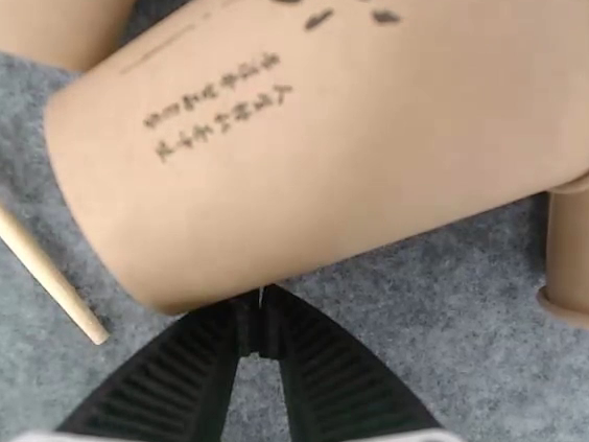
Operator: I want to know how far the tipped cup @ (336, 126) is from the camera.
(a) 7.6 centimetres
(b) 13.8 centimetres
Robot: (a)
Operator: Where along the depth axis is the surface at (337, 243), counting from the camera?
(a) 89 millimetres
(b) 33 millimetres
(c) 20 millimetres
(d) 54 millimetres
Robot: (a)
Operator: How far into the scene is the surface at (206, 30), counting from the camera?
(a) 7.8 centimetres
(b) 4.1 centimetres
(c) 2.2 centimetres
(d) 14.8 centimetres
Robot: (a)
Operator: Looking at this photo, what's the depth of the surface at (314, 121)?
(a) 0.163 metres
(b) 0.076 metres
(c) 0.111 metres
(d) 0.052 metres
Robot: (b)
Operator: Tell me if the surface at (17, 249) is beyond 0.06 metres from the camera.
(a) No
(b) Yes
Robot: (b)
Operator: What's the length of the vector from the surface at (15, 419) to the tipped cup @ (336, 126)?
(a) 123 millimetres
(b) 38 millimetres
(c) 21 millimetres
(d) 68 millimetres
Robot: (a)
